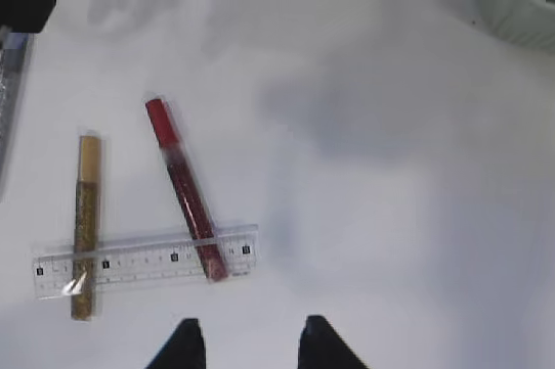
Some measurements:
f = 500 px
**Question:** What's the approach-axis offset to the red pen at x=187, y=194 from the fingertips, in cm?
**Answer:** Measured along the approach axis, the fingertips are short of the red pen at x=187, y=194 by 22 cm.

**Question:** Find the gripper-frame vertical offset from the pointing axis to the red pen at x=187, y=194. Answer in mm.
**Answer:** The up/down move of the end effector in its own frame that lines it up with the red pen at x=187, y=194 is 48 mm down.

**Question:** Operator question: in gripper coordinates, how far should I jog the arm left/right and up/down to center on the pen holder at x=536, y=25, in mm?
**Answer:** To line the gripper up with the pen holder at x=536, y=25 in its own frame, it should move 145 mm right and 60 mm up.

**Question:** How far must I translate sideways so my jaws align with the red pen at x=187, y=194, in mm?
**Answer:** The horizontal offset in the image from the tool tip to the red pen at x=187, y=194 is 37 mm left.

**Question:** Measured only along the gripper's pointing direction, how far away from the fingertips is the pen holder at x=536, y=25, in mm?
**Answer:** The approach depth from the fingertips to the pen holder at x=536, y=25 is about 164 mm.

